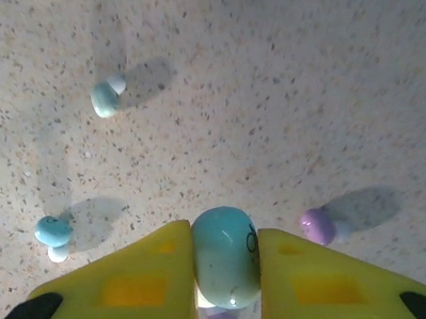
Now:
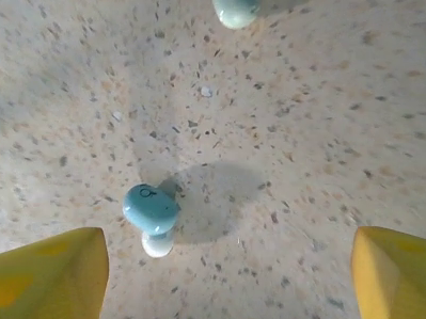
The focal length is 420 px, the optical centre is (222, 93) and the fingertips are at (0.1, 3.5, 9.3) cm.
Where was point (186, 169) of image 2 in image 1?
[76, 203]
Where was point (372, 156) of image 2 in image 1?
[183, 184]
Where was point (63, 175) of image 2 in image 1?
out of view
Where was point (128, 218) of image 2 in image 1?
[37, 240]
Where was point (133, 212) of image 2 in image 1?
[43, 234]
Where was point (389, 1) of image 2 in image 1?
[187, 102]
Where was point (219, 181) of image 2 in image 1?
[98, 209]
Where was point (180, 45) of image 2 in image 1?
[71, 127]
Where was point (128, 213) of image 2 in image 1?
[38, 236]
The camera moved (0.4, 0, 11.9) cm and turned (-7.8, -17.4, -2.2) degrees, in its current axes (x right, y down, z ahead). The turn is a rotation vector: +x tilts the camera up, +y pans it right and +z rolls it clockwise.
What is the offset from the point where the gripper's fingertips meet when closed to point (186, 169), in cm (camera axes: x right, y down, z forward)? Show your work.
Match in image 1: (76, 203)
Lens distortion: small
With the camera's turn undone = (76, 203) rotated by (7.8, 17.4, 2.2) degrees = (208, 136)
Parallax in y = 136 - 169 = -33 px
Pixels from centre = 136 - 93 = 43 px
Depth = (focal length * move down - pixels from centre * move ahead) / parallax = (420 * 0 - 43 * 11.9) / (-33) = (0 - 511.7) / (-33) = -511.7 / (-33) = 15.5 cm
Right of the camera = (x - centre x) * depth / focal length = (186 - 222) * 15.5 / 420 = -1.3 cm
Down from the camera = (y - centre y) * depth / focal length = (169 - 93) * 15.5 / 420 = 2.8 cm
From the fingertips = (right, down, depth) - fingertips = (-1.3, 2.8, 15.5) - (0.1, 3.5, 9.3) = (-1.4, -0.7, 6.2) cm
Is that point where the fingertips would close? no
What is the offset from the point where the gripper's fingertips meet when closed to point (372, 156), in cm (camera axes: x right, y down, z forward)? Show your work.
Match in image 1: (183, 184)
Lens distortion: small
With the camera's turn undone = (183, 184) rotated by (7.8, 17.4, 2.2) degrees = (309, 127)
Parallax in x = 309 - 372 = -63 px
Pixels from centre = 309 - 222 = 87 px
Depth = (focal length * move right - pixels from centre * move ahead) / parallax = (420 * 0.4 - 87 * 11.9) / (-63) = (168 - 1035.3) / (-63) = -867.3 / (-63) = 13.8 cm
Right of the camera = (x - centre x) * depth / focal length = (372 - 222) * 13.8 / 420 = 4.9 cm
Down from the camera = (y - centre y) * depth / focal length = (156 - 93) * 13.8 / 420 = 2.1 cm
From the fingertips = (right, down, depth) - fingertips = (4.9, 2.1, 13.8) - (0.1, 3.5, 9.3) = (4.8, -1.4, 4.5) cm
Is that point where the fingertips would close? no
